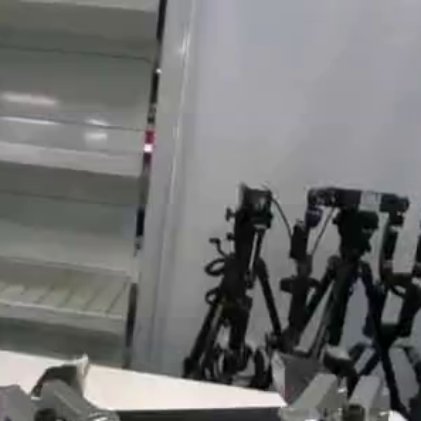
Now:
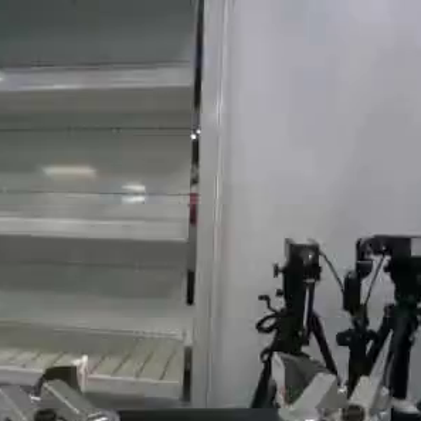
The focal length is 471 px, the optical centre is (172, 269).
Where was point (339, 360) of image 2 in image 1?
[280, 305]
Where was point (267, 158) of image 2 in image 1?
[230, 99]
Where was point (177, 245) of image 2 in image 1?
[130, 181]
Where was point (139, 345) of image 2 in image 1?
[86, 279]
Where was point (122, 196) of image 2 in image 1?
[76, 125]
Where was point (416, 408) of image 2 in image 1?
[347, 355]
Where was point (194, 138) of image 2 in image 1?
[155, 73]
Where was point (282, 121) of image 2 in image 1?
[249, 62]
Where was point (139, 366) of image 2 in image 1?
[85, 300]
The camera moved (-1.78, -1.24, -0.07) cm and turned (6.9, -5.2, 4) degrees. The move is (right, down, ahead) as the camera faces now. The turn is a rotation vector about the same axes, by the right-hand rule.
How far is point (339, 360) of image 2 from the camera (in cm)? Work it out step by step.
Same point in image 1: (280, 305)
Lens distortion: small
With the camera's turn undone = (280, 305) rotated by (-6.9, 5.2, -4) degrees = (333, 355)
Shift in x = 333 - 339 = -6 px, too small to triangulate
Depth ≈ 138.2 cm
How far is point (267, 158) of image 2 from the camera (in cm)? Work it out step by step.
Same point in image 1: (230, 99)
Lens distortion: small
With the camera's turn undone = (230, 99) rotated by (-6.9, 5.2, -4) degrees = (261, 154)
Shift in x = 261 - 267 = -6 px, too small to triangulate
Depth ≈ 153.4 cm
